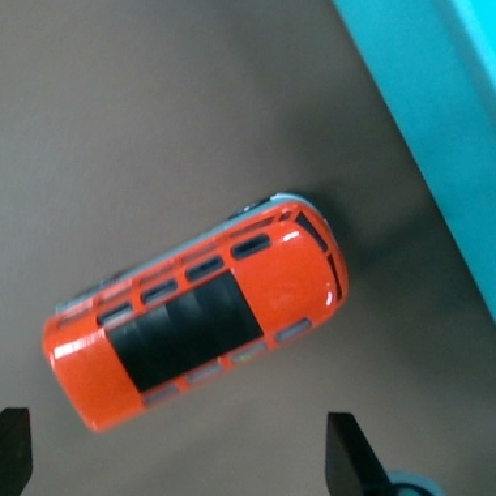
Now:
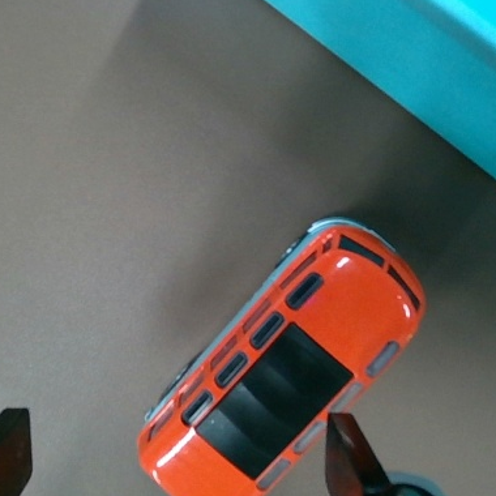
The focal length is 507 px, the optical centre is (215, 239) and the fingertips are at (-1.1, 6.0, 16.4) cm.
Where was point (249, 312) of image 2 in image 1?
[193, 247]
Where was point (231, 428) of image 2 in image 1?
[139, 342]
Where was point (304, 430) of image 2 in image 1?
[202, 365]
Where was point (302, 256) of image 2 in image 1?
[259, 216]
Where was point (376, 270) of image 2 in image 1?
[318, 253]
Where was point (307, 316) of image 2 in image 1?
[244, 269]
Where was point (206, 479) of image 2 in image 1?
[99, 380]
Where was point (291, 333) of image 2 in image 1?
[225, 279]
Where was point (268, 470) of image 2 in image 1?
[157, 390]
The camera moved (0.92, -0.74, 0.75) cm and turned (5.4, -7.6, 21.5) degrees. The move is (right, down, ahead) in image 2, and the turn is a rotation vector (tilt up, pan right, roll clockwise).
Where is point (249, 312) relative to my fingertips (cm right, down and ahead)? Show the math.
Same point in image 1: (193, 247)
Lens distortion: small
With the camera's turn undone = (193, 247) rotated by (-5.4, 7.6, -21.5) degrees = (272, 289)
Disparity in x = 272 - 249 = 23 px
Pixels from centre = 272 - 215 = 57 px
Depth = (focal length · move right - pixels from centre · move ahead) / disparity = (507 · 0.92 - 57 · 0.75) / 23 = (466.44 - 42.75) / 23 = 423.69 / 23 = 18.4 cm
Right of the camera = (x - centre x) · depth / focal length = (249 - 215) · 18.4 / 507 = 1.2 cm
Down from the camera = (y - centre y) · depth / focal length = (312 - 239) · 18.4 / 507 = 2.6 cm
Offset = (right, down, depth) - fingertips = (1.2, 2.6, 18.4) - (-1.1, 6.0, 16.4) = (2.3, -3.4, 2.0) cm
Between the fingers? no
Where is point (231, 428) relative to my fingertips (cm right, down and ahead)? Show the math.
Same point in image 1: (139, 342)
Lens distortion: small
With the camera's turn undone = (139, 342) rotated by (-5.4, 7.6, -21.5) degrees = (257, 400)
Disparity in y = 400 - 428 = -28 px
Pixels from centre = 400 - 239 = 161 px
Depth = (focal length · move down - pixels from centre · move ahead) / disparity = (507 · (-0.74) - 161 · 0.75) / (-28) = (-375.18 - 120.75) / (-28) = -495.93 / (-28) = 17.7 cm
Right of the camera = (x - centre x) · depth / focal length = (231 - 215) · 17.7 / 507 = 0.6 cm
Down from the camera = (y - centre y) · depth / focal length = (428 - 239) · 17.7 / 507 = 6.6 cm
Offset = (right, down, depth) - fingertips = (0.6, 6.6, 17.7) - (-1.1, 6.0, 16.4) = (1.7, 0.6, 1.3) cm
Between the fingers? maybe
